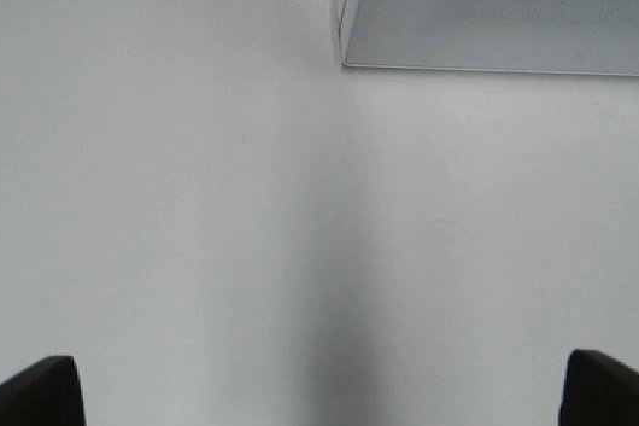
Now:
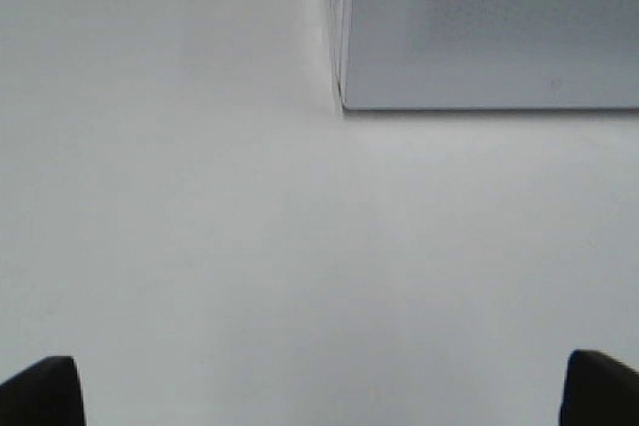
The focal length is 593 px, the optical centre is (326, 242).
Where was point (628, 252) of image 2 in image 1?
[607, 246]
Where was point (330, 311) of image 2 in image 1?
[322, 305]
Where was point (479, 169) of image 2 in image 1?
[478, 143]
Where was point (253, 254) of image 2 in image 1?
[248, 240]
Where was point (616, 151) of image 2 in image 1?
[620, 123]
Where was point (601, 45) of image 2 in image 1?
[630, 23]
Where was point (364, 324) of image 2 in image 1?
[353, 318]
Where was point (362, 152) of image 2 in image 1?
[359, 117]
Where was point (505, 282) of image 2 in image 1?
[487, 277]
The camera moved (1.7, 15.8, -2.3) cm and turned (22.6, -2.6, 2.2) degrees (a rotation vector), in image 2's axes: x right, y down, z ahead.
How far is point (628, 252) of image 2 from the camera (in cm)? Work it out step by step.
In image 1: (607, 246)
Lens distortion: small
Corrected for the turn = (607, 246) rotated by (-22.6, 2.6, -2.2) degrees = (671, 484)
Disparity in y = 484 − 252 = 232 px
Pixels from centre = 484 − 242 = 242 px
Depth = (focal length × move down − pixels from centre × move ahead) ÷ disparity = (593 × 15.8 − 242 × (-2.3)) ÷ 232 = (9369.4 − (-556.6)) ÷ 232 = 9926 ÷ 232 = 42.8 cm
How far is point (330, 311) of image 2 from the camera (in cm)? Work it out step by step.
In image 1: (322, 305)
Lens distortion: small
Corrected for the turn = (322, 305) rotated by (-22.6, 2.6, -2.2) degrees = (358, 566)
Disparity in y = 566 − 311 = 255 px
Pixels from centre = 566 − 242 = 324 px
Depth = (focal length × move down − pixels from centre × move ahead) ÷ disparity = (593 × 15.8 − 324 × (-2.3)) ÷ 255 = (9369.4 − (-745.2)) ÷ 255 = 10114.6 ÷ 255 = 39.7 cm
